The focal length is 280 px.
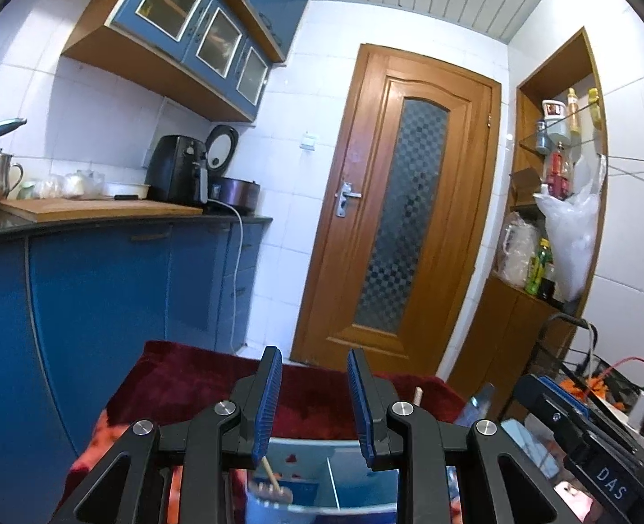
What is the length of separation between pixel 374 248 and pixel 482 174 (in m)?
0.734

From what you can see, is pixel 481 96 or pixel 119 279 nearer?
pixel 119 279

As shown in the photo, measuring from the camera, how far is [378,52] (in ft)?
4.111

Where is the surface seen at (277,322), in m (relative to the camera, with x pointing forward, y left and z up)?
(1.571, 0.258, -0.350)

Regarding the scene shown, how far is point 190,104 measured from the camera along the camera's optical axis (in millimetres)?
1128

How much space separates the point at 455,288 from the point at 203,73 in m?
1.568

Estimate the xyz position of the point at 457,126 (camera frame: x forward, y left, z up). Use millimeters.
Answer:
(1255, -732, 745)

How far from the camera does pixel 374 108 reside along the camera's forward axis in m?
1.306

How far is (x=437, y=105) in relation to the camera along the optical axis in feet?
4.126

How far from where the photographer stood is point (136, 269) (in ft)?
2.003

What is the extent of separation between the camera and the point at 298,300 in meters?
1.533

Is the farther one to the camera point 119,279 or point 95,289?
point 119,279

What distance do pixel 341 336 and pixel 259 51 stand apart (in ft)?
5.403

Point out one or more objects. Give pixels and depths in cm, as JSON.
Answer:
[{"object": "wooden door", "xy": [395, 227], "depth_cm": 138.7}]

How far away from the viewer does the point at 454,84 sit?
1.215 m

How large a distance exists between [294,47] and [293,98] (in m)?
0.396

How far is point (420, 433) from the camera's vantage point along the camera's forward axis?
0.206 ft

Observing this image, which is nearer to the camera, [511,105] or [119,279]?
[119,279]
